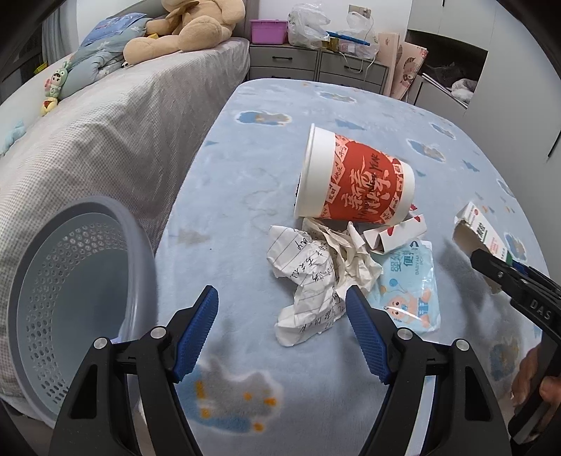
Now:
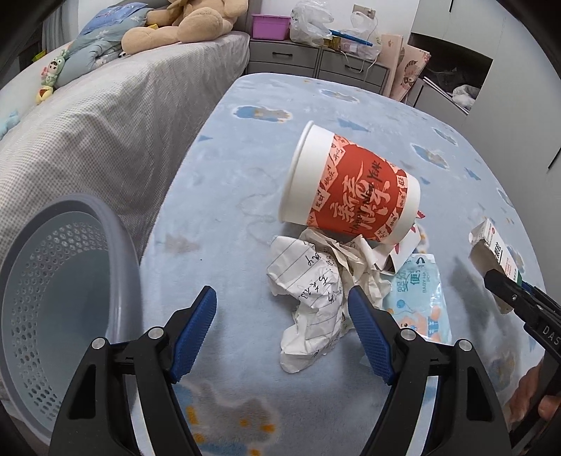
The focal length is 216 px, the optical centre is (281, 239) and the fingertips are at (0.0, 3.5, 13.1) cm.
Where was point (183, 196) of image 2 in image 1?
[193, 196]
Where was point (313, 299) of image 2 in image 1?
[302, 278]
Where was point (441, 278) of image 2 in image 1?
[435, 262]
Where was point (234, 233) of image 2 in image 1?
[240, 225]
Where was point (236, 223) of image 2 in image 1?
[241, 217]
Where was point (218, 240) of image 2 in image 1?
[226, 232]
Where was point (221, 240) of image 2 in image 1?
[228, 231]
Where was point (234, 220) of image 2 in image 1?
[239, 214]
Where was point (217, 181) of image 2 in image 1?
[223, 181]
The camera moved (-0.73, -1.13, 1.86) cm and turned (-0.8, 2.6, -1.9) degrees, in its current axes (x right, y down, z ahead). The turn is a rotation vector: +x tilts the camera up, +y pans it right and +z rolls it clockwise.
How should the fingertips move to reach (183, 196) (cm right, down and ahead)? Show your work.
Same point in image 1: (193, 196)
Lens distortion: small
Without the rotation = (193, 196) rotated by (0.8, -2.6, 1.9) degrees = (183, 189)
Shift in y = 189 − 196 = -7 px, too small to triangulate
Estimated depth ≈ 17.9 cm
Right of the camera ≈ -8.9 cm
Down from the camera ≈ -3.9 cm
Offset = (right, down, depth) − fingertips = (-8.9, -3.9, 17.9) − (0.0, 3.5, 13.1) = (-8.9, -7.4, 4.8) cm
Between the fingers? no
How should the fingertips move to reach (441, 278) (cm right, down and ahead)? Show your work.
Same point in image 1: (435, 262)
Lens distortion: too large to triangulate
Estimated depth ≈ 16.5 cm
Right of the camera ≈ 15.6 cm
Down from the camera ≈ 3.7 cm
Offset = (right, down, depth) − fingertips = (15.6, 3.7, 16.5) − (0.0, 3.5, 13.1) = (15.6, 0.2, 3.4) cm
Between the fingers? no
